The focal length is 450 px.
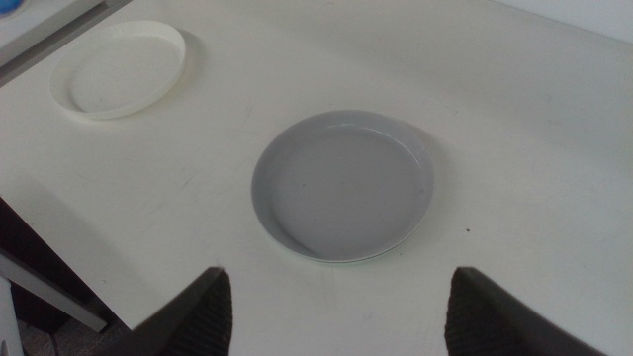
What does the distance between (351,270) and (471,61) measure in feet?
1.00

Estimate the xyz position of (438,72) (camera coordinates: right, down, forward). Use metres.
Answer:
(0.154, -0.129, 0.535)

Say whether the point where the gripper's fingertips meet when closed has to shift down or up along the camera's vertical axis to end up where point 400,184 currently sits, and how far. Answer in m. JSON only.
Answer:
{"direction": "up", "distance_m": 0.028}

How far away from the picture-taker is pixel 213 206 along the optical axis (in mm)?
464

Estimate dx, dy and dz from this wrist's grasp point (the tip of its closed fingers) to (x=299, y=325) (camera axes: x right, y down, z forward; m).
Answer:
(-0.016, 0.091, 0.258)

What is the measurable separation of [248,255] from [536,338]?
0.36 metres

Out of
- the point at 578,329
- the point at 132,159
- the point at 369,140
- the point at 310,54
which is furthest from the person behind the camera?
the point at 310,54

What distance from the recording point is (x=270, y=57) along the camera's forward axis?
595mm

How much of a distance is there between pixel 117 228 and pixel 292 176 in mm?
188

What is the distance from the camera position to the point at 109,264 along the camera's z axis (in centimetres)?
43.9

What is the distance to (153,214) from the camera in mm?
468

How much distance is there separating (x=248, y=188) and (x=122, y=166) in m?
0.16

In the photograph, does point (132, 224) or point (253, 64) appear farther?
point (253, 64)

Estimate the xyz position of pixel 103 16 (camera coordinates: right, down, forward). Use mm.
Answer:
(-341, -270, 741)

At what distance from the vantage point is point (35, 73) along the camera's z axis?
64.5 cm

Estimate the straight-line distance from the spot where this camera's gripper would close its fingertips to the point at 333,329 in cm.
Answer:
26.9

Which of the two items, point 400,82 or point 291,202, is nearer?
point 291,202

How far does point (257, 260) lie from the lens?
1.375ft

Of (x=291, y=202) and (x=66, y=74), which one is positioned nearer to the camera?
(x=291, y=202)

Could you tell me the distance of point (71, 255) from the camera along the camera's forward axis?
0.45 meters

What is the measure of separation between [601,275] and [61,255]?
49.7cm

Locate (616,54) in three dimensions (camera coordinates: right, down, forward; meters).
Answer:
(0.354, -0.145, 0.516)

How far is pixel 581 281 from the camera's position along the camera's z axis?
1.213ft

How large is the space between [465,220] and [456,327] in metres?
0.32

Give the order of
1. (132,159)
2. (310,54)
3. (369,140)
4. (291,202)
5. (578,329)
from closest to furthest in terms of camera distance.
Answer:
(578,329) < (291,202) < (369,140) < (132,159) < (310,54)

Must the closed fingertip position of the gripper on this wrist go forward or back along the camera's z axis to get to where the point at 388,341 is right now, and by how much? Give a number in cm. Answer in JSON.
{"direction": "forward", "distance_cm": 24.2}

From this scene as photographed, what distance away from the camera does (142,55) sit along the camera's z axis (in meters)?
0.63
